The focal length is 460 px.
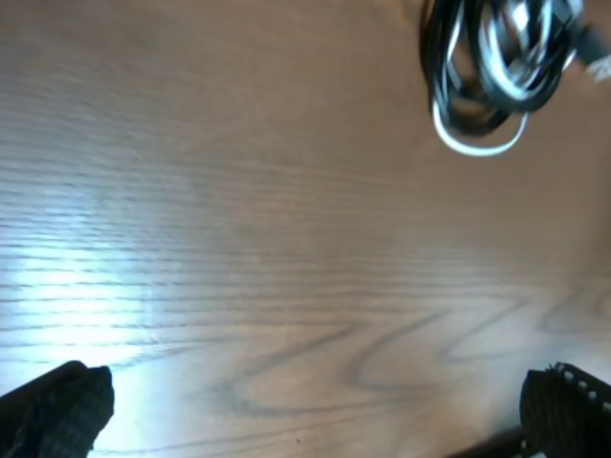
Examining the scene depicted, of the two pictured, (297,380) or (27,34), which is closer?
(27,34)

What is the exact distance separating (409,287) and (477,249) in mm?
64

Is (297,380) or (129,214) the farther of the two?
(297,380)

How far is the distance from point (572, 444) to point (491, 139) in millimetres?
243

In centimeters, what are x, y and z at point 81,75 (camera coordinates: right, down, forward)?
(-8.3, -5.7, 17.1)

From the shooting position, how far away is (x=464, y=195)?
1.007 feet

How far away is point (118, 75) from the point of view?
177mm

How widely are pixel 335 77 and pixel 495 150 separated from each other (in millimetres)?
140

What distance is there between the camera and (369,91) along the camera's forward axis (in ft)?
0.770

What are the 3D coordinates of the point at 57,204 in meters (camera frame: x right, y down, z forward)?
(-0.099, -0.010, 0.186)

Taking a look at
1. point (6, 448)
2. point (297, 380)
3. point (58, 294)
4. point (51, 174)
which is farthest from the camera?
point (297, 380)

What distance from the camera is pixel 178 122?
0.195 metres

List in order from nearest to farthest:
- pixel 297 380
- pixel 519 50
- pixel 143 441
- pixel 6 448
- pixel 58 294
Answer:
1. pixel 6 448
2. pixel 58 294
3. pixel 519 50
4. pixel 143 441
5. pixel 297 380

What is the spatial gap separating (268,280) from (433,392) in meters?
0.228

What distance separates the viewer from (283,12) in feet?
0.644

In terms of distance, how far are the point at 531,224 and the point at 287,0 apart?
10.57 inches

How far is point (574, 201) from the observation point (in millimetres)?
380

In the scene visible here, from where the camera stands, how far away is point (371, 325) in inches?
12.46

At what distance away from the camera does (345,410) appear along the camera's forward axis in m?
0.345

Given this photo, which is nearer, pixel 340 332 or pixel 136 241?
pixel 136 241

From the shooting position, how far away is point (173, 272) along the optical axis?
0.735ft

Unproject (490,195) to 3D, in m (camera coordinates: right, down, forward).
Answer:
(0.130, -0.023, 0.320)

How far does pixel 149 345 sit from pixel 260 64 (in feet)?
0.486
